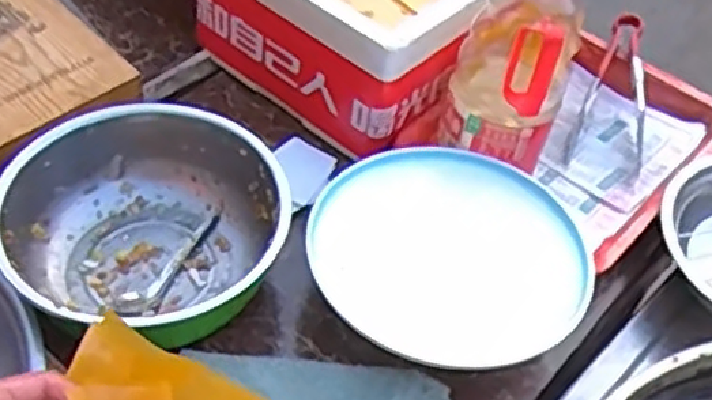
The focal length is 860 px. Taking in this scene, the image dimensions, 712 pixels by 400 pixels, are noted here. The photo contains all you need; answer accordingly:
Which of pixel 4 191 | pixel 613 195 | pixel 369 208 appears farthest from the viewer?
pixel 613 195

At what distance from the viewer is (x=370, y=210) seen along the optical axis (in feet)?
2.757

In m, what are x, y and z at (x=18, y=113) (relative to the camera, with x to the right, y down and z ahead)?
(-0.332, -0.085, 0.831)

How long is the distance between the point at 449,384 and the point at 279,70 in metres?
0.406

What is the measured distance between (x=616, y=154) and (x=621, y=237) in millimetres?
181

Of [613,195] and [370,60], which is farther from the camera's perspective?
[613,195]

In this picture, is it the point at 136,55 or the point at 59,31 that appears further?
the point at 136,55

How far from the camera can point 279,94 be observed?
0.997m

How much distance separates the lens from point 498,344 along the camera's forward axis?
29.78 inches

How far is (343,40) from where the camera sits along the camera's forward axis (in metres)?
0.896

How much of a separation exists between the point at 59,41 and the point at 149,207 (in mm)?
208

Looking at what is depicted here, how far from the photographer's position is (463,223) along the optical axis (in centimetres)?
83.3

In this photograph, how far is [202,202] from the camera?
898 mm

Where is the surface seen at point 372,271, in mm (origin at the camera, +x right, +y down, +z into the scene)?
(15, 67, 810)

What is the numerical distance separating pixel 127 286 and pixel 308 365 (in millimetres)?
194

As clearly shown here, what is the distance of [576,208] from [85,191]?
0.527 m

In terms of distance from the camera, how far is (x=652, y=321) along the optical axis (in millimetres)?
897

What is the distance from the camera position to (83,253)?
843 millimetres

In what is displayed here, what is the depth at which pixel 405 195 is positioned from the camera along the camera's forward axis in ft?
2.805

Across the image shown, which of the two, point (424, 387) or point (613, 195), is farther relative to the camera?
point (613, 195)

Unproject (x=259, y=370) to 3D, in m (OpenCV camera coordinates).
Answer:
(-0.085, 0.150, 0.759)

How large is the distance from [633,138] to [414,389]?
0.446 metres

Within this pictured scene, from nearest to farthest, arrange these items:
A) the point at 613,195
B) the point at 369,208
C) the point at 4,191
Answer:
the point at 4,191, the point at 369,208, the point at 613,195
